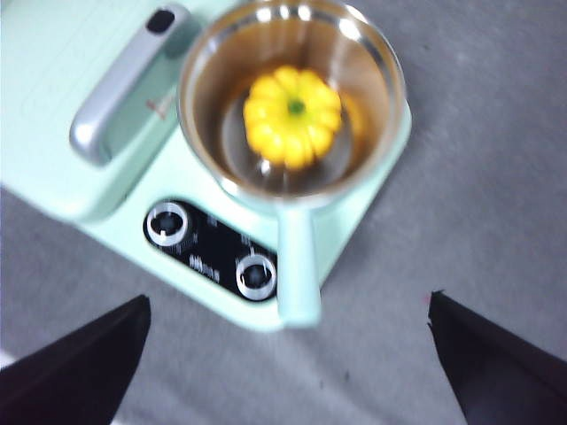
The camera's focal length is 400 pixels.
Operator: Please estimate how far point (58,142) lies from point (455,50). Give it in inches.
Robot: 15.7in
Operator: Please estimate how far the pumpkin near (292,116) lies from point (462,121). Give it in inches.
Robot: 8.5in
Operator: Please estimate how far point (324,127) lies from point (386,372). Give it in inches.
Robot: 9.6in
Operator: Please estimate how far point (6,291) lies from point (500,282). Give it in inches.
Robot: 19.0in
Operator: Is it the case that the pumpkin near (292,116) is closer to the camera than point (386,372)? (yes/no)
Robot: yes
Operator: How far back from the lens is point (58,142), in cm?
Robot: 31.5cm
